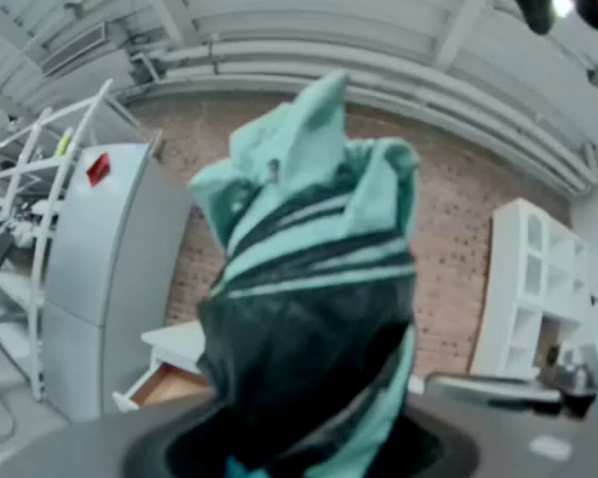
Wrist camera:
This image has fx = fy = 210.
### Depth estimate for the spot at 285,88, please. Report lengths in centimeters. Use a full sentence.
The distance from the camera to the spot at 285,88 is 160.1 cm.

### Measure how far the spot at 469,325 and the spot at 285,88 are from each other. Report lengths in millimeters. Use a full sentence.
The vector from the spot at 469,325 to the spot at 285,88 has a length of 2210 mm.

